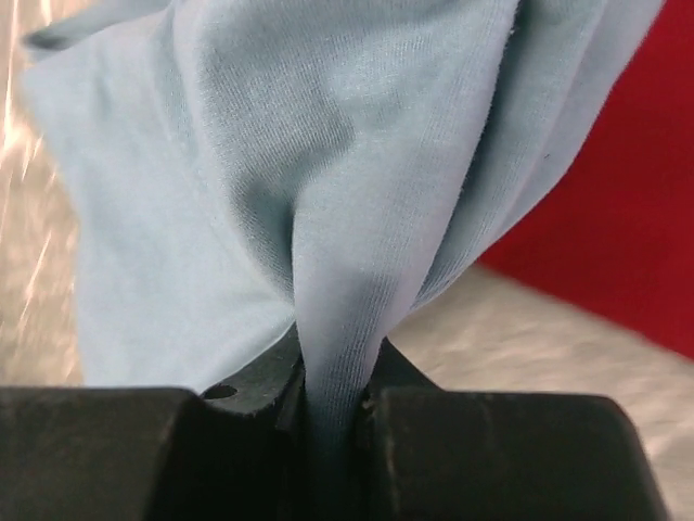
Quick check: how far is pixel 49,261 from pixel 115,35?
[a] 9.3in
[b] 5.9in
b
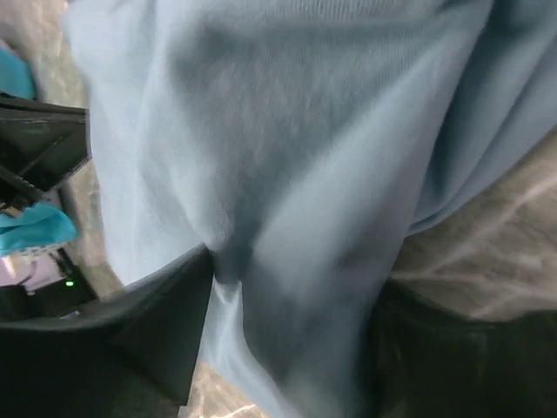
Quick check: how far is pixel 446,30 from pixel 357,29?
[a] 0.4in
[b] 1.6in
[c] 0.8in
c
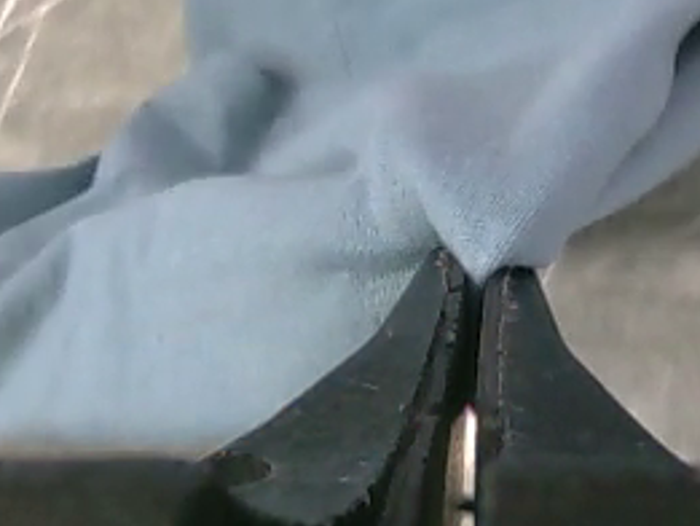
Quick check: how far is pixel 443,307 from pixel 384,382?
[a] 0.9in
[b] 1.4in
a
